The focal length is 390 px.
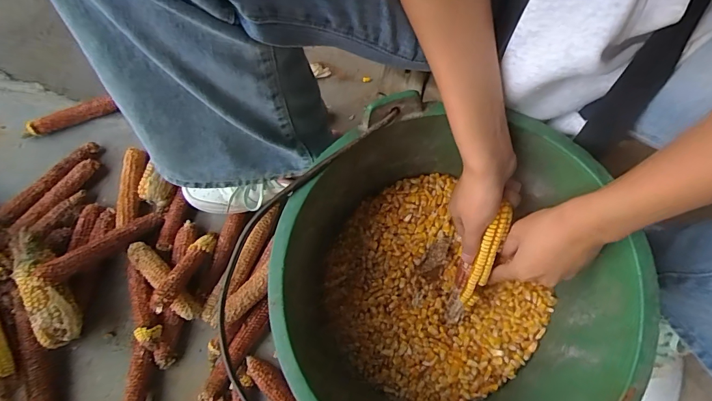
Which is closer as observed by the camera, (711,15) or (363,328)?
(711,15)

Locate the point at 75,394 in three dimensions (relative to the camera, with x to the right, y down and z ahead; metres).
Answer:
(-0.377, 0.260, 0.522)

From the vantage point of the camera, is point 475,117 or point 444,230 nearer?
point 475,117

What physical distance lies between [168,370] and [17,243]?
0.279 m

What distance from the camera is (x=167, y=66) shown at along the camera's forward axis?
0.925 ft

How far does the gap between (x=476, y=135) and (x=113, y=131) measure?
1.980 feet

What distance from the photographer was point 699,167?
233 mm

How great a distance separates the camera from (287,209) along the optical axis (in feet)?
1.111

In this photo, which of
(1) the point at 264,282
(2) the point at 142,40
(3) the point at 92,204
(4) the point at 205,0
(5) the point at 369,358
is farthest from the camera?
(3) the point at 92,204

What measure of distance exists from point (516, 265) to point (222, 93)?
0.999 feet

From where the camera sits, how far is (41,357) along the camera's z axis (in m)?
0.515

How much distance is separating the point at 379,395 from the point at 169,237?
0.368 m

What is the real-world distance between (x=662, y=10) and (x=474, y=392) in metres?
0.374

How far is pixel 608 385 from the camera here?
0.298 metres

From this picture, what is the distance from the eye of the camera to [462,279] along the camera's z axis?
42.8 centimetres

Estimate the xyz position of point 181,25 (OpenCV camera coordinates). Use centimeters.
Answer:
(-11.4, -11.5, 25.5)

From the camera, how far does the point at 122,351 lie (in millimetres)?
552

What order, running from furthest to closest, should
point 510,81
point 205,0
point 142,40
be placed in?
1. point 510,81
2. point 142,40
3. point 205,0

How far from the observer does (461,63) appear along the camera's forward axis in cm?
31.0

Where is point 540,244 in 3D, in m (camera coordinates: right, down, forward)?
(0.158, 0.038, 0.333)

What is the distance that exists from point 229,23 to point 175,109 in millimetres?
132

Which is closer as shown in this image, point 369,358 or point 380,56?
point 380,56

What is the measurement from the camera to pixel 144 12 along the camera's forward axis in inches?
9.53
